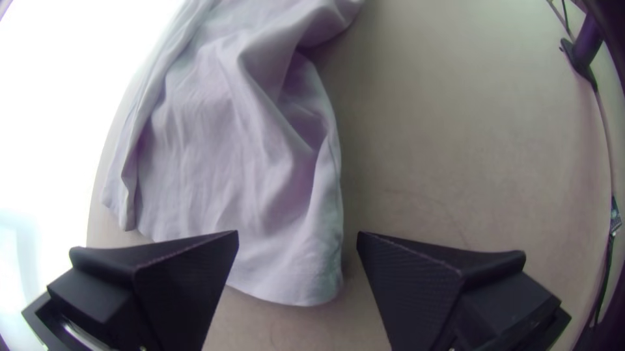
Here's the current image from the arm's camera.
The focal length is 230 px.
How much farther the spot at <125, 64> is than the spot at <190, 316> from the camera: 15.2 in.
The spot at <125, 64> and the spot at <323, 182> sit about 27.5 in from each other.
In the real scene, the spot at <469, 117> and the spot at <205, 114> are separated by 8.0 in, point to point.
The spot at <461, 30> and the spot at <190, 316> are 9.5 in apart.
